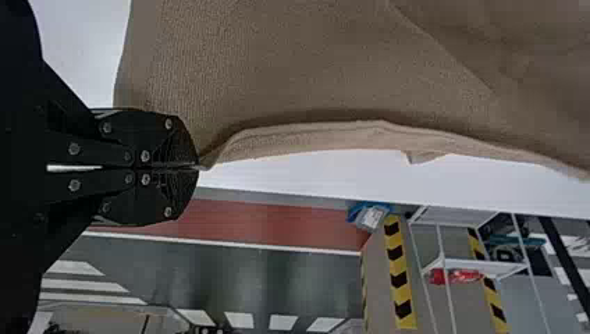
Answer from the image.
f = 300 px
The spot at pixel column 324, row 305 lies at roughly 519 centimeters from the camera.
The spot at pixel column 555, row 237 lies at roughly 182 centimeters from the camera.
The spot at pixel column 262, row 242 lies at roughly 294 centimeters from the camera.
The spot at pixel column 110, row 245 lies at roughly 319 centimeters from the camera.
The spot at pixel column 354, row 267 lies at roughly 348 centimeters from the camera.
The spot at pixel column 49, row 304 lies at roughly 561 centimeters from the camera.
